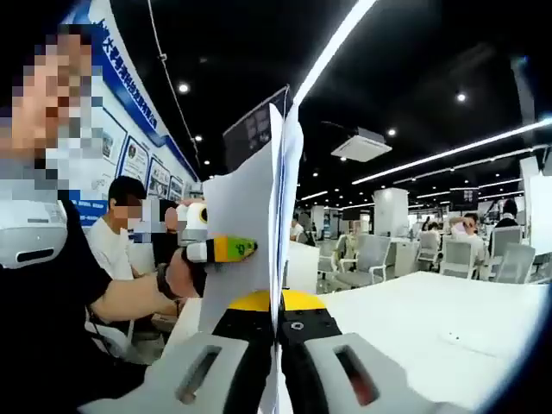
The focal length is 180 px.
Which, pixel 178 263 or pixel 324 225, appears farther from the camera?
pixel 324 225

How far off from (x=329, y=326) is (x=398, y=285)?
804mm

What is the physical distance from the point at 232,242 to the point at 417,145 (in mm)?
4438

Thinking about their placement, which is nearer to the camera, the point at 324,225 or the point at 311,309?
the point at 311,309

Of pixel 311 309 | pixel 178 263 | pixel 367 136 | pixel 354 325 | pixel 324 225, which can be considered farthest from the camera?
pixel 324 225

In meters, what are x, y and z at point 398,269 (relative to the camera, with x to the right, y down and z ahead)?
(2.335, 1.150, 2.745)

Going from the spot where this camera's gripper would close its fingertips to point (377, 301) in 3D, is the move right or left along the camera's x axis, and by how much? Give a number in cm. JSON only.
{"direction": "right", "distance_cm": 34.5}

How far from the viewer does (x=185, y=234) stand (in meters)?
0.248

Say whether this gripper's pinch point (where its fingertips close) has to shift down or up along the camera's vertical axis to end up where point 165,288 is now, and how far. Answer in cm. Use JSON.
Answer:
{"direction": "down", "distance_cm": 8.4}

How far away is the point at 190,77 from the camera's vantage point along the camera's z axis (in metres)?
1.856

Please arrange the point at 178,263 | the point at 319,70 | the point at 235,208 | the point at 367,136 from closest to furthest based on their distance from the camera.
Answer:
the point at 235,208 → the point at 178,263 → the point at 319,70 → the point at 367,136

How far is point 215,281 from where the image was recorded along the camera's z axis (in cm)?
21.2

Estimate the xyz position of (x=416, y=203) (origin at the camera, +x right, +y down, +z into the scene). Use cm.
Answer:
(532.9, -23.5, 541.6)

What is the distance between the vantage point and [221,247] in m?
0.187

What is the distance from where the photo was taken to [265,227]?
0.169m

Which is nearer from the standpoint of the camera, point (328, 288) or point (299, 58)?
point (299, 58)

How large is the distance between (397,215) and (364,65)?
216.74 inches

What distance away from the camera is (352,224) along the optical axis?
5179 mm

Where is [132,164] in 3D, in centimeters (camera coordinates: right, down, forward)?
(-174.4, -54.5, 163.3)

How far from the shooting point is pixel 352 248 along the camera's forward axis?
2.486 m

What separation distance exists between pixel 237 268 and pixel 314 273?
6.821 feet

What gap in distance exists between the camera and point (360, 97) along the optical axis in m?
2.144

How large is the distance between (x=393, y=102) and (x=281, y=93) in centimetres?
252.6

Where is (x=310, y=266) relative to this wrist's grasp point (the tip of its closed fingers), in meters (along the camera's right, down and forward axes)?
(0.391, 0.636, 1.943)

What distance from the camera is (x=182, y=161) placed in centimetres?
370.2

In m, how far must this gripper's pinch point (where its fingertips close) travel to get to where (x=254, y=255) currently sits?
0.059

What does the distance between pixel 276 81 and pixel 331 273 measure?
9.102 feet
